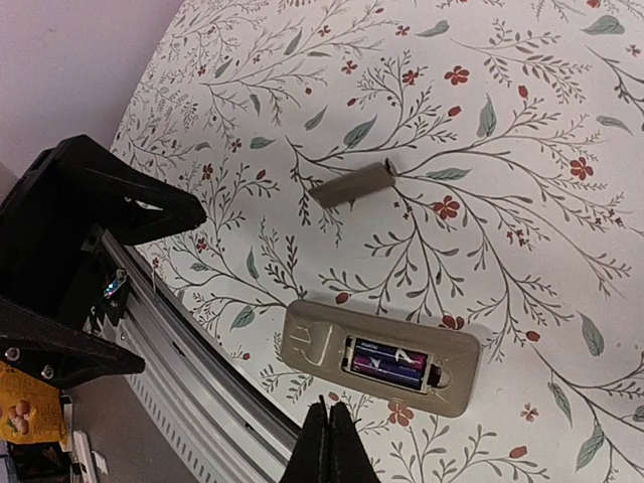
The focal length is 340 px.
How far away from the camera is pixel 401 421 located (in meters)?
0.193

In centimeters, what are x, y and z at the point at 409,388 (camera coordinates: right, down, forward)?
(4.8, 8.4, 17.6)

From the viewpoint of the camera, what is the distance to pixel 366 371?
19.3 cm

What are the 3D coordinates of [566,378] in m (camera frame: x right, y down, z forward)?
(0.133, 0.077, 0.145)

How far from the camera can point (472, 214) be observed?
19.2cm

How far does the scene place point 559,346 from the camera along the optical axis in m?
0.151

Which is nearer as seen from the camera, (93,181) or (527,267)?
(93,181)

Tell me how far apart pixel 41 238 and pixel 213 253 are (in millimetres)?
197

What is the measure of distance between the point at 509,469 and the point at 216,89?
443 millimetres

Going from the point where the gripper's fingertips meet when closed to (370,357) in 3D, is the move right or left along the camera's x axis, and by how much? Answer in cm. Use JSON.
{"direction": "right", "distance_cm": 2.6}

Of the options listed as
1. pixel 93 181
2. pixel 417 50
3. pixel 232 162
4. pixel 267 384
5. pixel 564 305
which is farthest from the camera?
pixel 232 162

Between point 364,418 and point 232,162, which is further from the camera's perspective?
point 232,162

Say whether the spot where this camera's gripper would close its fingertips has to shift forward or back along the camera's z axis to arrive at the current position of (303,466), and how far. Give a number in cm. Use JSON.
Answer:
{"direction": "back", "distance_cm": 3.2}

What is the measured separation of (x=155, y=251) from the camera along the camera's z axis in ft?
1.232

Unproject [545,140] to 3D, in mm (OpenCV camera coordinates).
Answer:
(134, -59, 171)

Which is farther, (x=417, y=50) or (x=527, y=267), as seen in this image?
(x=417, y=50)

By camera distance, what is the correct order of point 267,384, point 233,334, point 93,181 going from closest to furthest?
point 93,181
point 267,384
point 233,334

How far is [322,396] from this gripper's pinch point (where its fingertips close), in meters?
0.146

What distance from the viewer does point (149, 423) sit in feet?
1.121

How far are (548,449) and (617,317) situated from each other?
8.3 cm

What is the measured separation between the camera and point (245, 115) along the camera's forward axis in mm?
323

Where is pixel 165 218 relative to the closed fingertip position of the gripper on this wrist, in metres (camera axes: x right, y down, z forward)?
(-0.072, -0.061, 0.049)

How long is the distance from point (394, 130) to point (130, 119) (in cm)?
49.3

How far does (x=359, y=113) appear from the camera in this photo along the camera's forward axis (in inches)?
9.74

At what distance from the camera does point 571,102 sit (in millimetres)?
163

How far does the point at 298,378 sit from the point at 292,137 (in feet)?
0.635

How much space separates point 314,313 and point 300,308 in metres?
0.013
